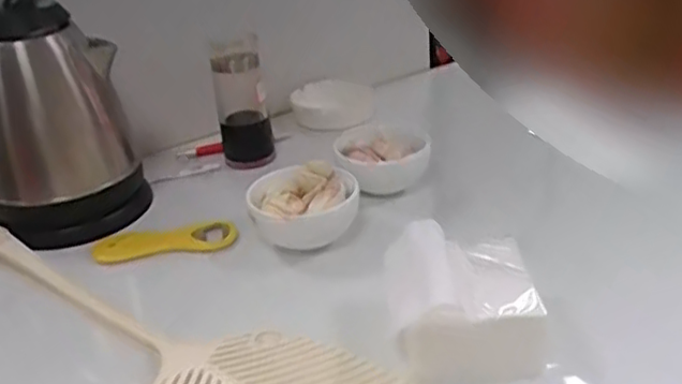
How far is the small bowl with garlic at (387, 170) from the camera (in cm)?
70.5
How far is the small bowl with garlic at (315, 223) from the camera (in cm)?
63.0
